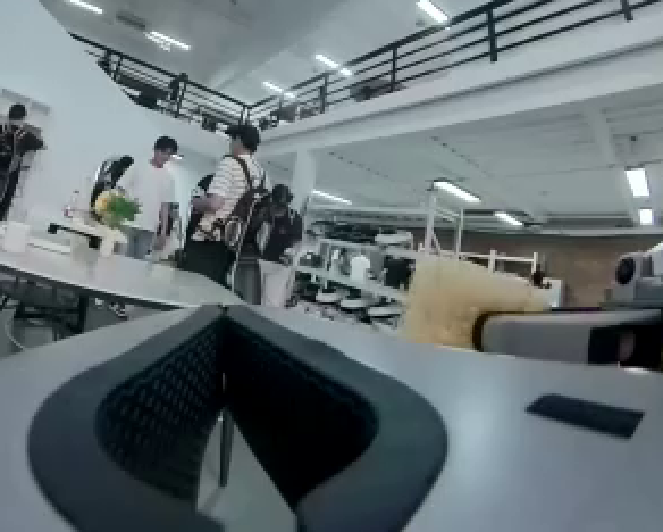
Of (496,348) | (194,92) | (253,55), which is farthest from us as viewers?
(253,55)

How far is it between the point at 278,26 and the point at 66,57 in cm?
473.4

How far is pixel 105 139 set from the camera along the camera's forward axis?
3.611m

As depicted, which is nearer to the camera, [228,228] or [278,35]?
[228,228]

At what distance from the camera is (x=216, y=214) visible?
1.963 meters

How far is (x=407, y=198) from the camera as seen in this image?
5912mm

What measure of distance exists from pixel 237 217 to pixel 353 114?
2.973 meters

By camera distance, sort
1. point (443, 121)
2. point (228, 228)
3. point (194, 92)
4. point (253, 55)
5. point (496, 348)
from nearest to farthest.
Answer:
point (496, 348)
point (228, 228)
point (443, 121)
point (194, 92)
point (253, 55)

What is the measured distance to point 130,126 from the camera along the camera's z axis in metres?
3.861

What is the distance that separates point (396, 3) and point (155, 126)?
16.187 ft

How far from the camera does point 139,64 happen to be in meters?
4.899

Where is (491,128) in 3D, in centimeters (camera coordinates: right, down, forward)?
(181.7, -135.9, 361.9)

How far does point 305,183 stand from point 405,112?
1751 mm

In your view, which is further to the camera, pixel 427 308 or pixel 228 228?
pixel 228 228

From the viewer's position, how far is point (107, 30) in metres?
5.844

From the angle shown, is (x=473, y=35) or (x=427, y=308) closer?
(x=427, y=308)

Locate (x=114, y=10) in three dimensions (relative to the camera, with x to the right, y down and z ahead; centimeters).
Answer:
(-504.3, -600.0, 553.9)

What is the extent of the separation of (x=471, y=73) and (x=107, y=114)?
14.740ft

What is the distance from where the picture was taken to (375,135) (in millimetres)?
4209

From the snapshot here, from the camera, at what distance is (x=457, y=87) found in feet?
11.197

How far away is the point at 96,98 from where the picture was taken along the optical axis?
11.030 feet

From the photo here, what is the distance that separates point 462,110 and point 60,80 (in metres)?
4.879

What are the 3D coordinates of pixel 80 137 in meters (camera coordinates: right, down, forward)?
(-3.119, -1.454, 3.335)
